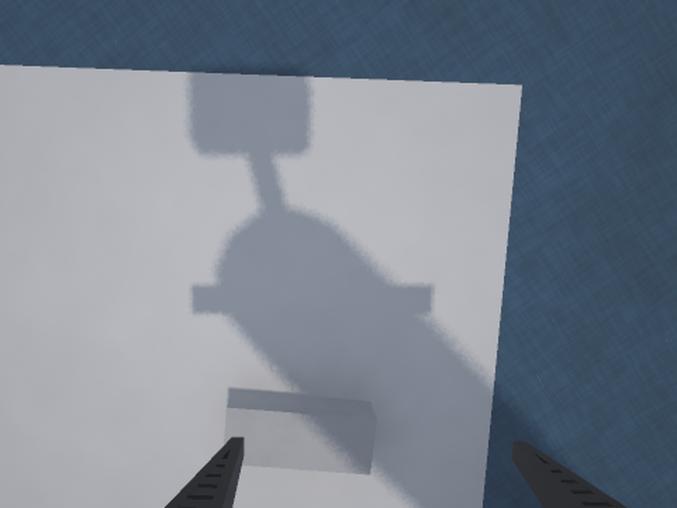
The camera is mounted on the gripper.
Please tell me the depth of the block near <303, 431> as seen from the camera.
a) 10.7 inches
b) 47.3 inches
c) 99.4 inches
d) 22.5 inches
a
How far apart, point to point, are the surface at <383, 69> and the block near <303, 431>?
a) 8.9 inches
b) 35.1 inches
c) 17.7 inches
a
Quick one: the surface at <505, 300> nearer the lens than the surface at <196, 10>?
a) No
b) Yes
a
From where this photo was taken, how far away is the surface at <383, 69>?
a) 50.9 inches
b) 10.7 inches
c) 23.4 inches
b
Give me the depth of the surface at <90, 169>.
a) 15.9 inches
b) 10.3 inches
b
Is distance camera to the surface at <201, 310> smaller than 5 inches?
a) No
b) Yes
a
